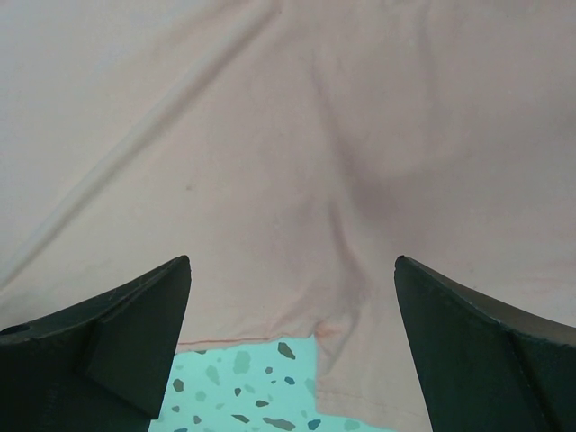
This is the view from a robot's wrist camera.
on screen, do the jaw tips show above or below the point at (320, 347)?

Above

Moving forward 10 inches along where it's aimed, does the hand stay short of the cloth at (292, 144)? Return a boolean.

False

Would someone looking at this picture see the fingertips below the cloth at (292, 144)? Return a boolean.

True

